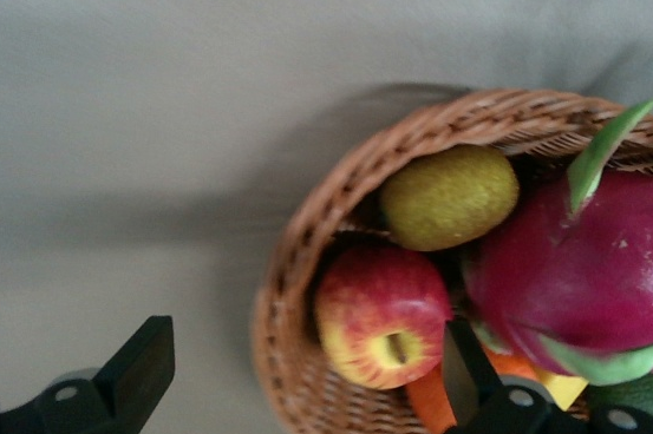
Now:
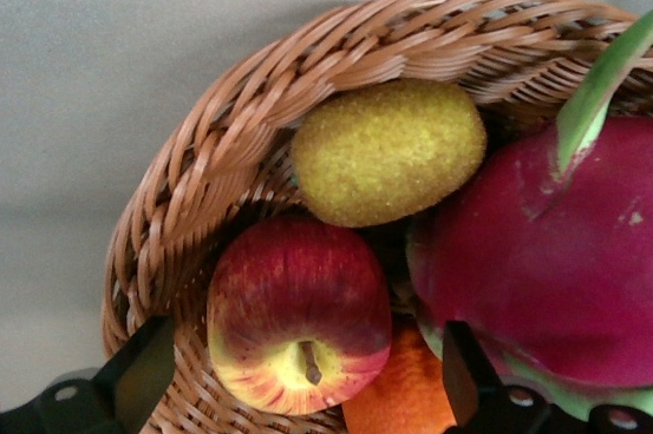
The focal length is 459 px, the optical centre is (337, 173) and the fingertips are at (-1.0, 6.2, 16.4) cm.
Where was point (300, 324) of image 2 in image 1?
[394, 322]
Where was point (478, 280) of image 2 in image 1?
[518, 286]
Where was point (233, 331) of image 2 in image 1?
[347, 327]
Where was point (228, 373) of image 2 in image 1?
[342, 357]
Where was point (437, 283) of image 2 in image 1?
[486, 289]
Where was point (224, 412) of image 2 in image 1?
[320, 390]
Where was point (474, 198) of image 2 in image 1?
[512, 230]
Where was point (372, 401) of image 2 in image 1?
[435, 380]
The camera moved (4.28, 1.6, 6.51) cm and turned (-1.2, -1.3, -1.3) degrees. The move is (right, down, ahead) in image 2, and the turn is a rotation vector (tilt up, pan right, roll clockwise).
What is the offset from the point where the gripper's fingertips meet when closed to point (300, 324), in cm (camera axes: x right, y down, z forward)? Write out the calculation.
Same point in image 1: (394, 322)
Lens distortion: small
Without the rotation = (394, 322) rotated by (1.2, 1.3, 1.3) degrees = (401, 313)
Parallax in x = 401 - 300 = 101 px
Pixels from centre = 401 - 337 = 64 px
Depth = (focal length * move right - pixels from centre * move ahead) / parallax = (459 * 4.28 - 64 * 6.51) / 101 = (1964.52 - 416.64) / 101 = 1547.88 / 101 = 15.3 cm
Right of the camera = (x - centre x) * depth / focal length = (300 - 337) * 15.3 / 459 = -1.2 cm
Down from the camera = (y - centre y) * depth / focal length = (324 - 173) * 15.3 / 459 = 5.0 cm
Offset = (right, down, depth) - fingertips = (-1.2, 5.0, 15.3) - (-1.0, 6.2, 16.4) = (-0.2, -1.2, -1.1) cm
Between the fingers? maybe
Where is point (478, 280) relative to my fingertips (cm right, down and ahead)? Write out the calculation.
Same point in image 1: (518, 286)
Lens distortion: small
Without the rotation = (518, 286) rotated by (1.2, 1.3, 1.3) degrees = (527, 281)
Parallax in x = 527 - 478 = 49 px
Pixels from centre = 527 - 337 = 190 px
Depth = (focal length * move right - pixels from centre * move ahead) / parallax = (459 * 4.28 - 190 * 6.51) / 49 = (1964.52 - 1236.9) / 49 = 727.62 / 49 = 14.8 cm
Right of the camera = (x - centre x) * depth / focal length = (478 - 337) * 14.8 / 459 = 4.5 cm
Down from the camera = (y - centre y) * depth / focal length = (280 - 173) * 14.8 / 459 = 3.5 cm
Offset = (right, down, depth) - fingertips = (4.5, 3.5, 14.8) - (-1.0, 6.2, 16.4) = (5.5, -2.7, -1.6) cm
Between the fingers? no
